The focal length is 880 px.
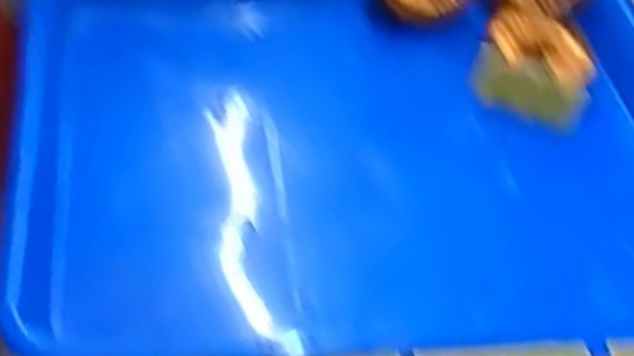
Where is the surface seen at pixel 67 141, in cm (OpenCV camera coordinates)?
(-11.9, -1.7, 41.2)

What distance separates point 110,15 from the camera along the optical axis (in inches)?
18.67

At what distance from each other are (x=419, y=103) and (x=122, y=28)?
16.4cm

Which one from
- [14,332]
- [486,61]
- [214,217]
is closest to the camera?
[14,332]

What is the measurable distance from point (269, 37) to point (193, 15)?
4.5 cm

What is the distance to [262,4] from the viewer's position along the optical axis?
488mm

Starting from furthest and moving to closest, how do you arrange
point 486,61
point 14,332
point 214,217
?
point 486,61 → point 214,217 → point 14,332

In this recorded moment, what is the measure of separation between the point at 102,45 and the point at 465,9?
199 mm

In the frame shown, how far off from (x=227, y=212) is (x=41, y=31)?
14.6 cm

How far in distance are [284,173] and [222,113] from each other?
0.05 meters

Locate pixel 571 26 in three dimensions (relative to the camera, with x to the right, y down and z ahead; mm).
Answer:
(138, -83, 495)

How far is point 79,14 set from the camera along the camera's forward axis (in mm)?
471

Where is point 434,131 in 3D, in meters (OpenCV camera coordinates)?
(0.059, -0.024, 0.456)

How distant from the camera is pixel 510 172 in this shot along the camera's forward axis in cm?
45.0

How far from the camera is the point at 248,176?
42.7 cm

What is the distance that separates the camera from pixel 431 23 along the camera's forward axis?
489 mm

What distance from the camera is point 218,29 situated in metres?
0.48

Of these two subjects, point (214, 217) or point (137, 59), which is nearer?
point (214, 217)

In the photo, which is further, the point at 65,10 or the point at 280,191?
the point at 65,10

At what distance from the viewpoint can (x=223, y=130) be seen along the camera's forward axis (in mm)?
440

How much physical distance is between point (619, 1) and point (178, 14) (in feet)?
0.77

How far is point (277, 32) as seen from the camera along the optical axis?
1.573 feet
